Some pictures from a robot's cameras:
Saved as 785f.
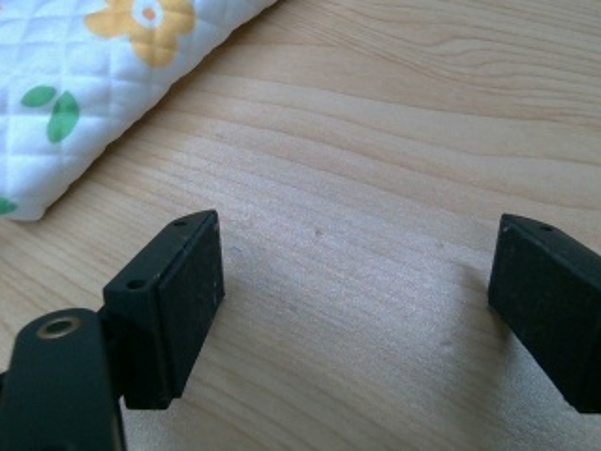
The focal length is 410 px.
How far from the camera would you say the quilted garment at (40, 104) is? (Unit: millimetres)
It's roughly 107 mm from the lens.

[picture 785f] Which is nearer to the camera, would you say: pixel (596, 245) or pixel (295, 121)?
Pixel (596, 245) is the nearer one.

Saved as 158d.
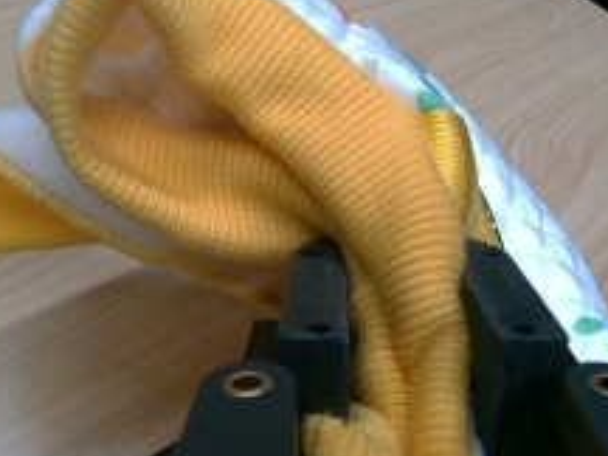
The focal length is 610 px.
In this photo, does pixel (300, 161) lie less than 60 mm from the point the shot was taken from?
no

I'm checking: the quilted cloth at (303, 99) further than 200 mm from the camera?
no

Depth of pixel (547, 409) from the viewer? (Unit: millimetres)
That's 70 mm.

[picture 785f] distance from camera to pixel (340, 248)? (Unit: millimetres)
Its depth is about 110 mm.

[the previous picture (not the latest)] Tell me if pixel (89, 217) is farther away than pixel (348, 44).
no

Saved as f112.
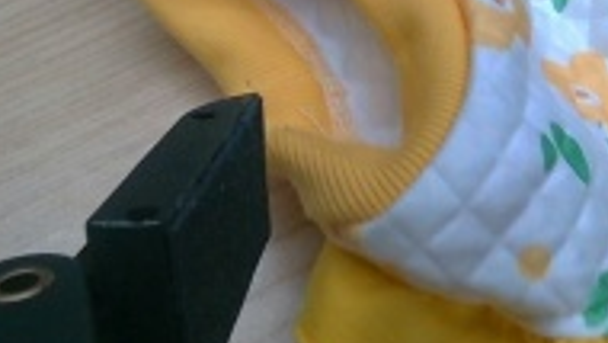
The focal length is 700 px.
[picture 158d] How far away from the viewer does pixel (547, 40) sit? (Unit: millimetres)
Close to 366 mm.

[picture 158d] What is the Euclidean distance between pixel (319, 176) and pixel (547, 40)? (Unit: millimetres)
Around 329 mm, point to point.

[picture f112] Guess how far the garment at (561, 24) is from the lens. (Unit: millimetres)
184 mm, roughly.

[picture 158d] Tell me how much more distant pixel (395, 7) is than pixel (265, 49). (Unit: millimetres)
277 mm, approximately.

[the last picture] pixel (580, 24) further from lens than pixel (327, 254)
yes

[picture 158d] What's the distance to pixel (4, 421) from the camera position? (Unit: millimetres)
The depth is 184 mm.

